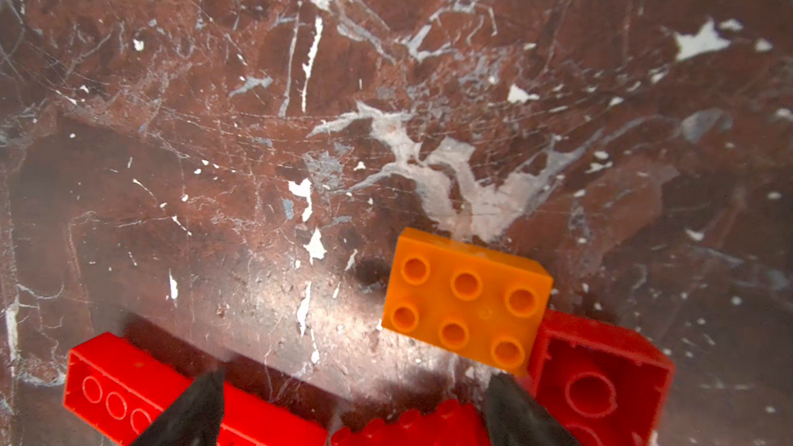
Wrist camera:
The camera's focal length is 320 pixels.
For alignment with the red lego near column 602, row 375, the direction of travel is right.
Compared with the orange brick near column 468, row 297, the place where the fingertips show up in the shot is lower.
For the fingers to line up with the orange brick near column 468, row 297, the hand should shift 4 cm right.
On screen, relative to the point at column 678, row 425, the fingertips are higher.
